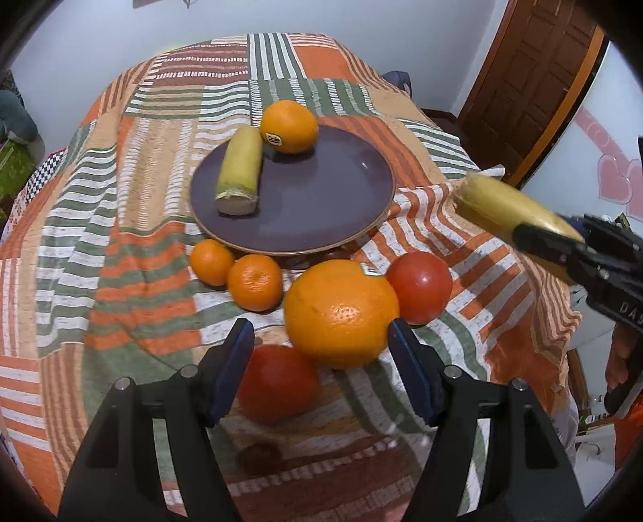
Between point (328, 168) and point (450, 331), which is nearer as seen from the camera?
point (450, 331)

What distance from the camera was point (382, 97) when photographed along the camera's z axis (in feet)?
1.320

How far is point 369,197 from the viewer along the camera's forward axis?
209 mm

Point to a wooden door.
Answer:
(535,80)

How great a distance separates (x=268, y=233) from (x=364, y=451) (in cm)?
16.1

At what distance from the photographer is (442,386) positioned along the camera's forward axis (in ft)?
0.215

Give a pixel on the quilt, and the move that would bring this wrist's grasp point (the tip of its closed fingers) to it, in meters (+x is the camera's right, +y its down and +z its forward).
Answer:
[121,241], offset (-0.174, -0.050, 0.031)

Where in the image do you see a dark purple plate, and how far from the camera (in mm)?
(322, 209), 211 mm

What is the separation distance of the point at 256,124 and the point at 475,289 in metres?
0.324

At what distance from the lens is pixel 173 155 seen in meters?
0.231

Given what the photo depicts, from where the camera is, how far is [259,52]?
0.375 meters

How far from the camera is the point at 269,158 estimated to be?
24.6 cm

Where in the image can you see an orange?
(289, 127)

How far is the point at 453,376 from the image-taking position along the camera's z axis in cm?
6.7

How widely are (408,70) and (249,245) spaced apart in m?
1.778

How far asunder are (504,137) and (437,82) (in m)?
0.663

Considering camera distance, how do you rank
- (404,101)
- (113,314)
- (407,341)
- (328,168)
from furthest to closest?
1. (404,101)
2. (328,168)
3. (113,314)
4. (407,341)

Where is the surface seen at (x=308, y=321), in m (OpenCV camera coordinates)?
(-0.007, 0.030, 0.115)

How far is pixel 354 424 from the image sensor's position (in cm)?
12.2

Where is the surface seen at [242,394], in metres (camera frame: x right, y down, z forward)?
(-0.040, 0.068, 0.106)

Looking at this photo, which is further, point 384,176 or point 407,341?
point 384,176
